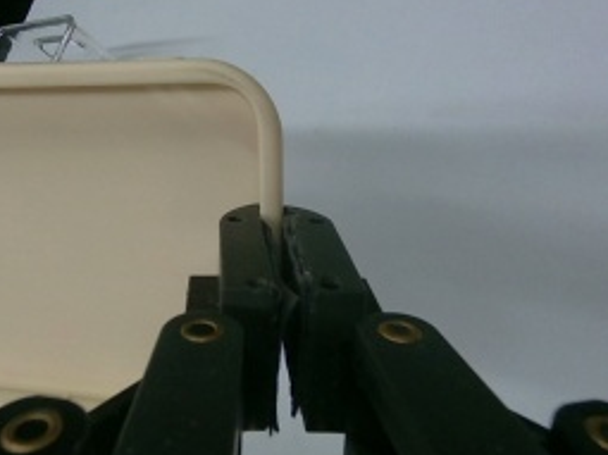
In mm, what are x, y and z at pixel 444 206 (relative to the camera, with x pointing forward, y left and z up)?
(208, -53, 8)

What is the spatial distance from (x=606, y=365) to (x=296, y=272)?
12.4 centimetres

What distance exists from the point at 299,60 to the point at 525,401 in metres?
0.187

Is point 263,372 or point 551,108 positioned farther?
point 551,108

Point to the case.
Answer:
[20, 229]

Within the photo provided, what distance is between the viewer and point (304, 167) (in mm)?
246

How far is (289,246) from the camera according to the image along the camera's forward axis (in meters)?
0.097

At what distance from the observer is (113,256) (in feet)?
0.471

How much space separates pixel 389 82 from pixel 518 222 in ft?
0.286

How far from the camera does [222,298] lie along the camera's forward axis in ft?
0.249

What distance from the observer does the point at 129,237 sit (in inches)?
5.58

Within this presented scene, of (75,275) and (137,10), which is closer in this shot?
(75,275)

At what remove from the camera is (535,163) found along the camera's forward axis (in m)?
0.198

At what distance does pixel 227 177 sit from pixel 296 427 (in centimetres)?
11.6

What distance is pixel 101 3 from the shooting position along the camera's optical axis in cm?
40.5

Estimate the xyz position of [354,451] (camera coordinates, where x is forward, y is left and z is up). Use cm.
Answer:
(7.5, -0.7, -3.2)

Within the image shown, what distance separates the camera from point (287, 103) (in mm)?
266

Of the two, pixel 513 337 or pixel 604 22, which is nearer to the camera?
pixel 513 337
